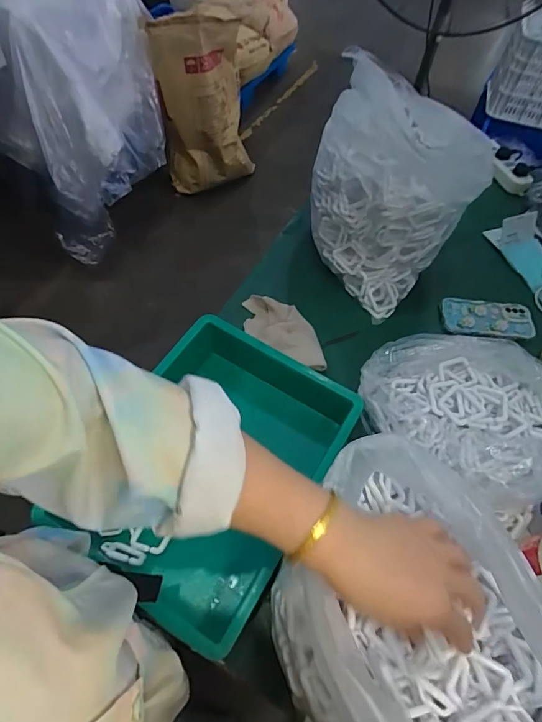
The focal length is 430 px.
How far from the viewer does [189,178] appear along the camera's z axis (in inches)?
80.03

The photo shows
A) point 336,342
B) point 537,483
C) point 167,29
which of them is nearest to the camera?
point 537,483

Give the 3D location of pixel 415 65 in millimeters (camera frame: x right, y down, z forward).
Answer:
(553, -1130, 1636)

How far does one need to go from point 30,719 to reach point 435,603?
0.26 metres

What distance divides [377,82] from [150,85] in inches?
58.88

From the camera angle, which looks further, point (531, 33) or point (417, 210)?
point (531, 33)

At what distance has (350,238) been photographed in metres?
0.72

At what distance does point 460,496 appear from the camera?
36.6 centimetres

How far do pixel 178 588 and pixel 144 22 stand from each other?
186.4 centimetres

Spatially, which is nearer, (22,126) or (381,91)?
(381,91)

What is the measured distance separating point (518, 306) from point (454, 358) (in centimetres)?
28.2

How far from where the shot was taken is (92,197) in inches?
62.92

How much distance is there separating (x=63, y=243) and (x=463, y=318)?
1.54m

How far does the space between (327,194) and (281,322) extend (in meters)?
0.22

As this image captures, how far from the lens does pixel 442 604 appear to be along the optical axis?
0.31 metres

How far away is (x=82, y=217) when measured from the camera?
5.411 feet

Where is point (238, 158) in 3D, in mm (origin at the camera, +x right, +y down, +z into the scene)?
(-153, -970, 2046)

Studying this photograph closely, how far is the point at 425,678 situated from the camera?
37.0cm

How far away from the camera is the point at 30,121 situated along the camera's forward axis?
1422mm

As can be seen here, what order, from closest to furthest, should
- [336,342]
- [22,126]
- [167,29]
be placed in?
[336,342]
[22,126]
[167,29]

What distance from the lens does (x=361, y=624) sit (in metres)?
0.39

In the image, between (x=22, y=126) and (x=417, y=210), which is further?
(x=22, y=126)

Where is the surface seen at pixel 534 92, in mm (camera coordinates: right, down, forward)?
(1141, -1165, 1854)
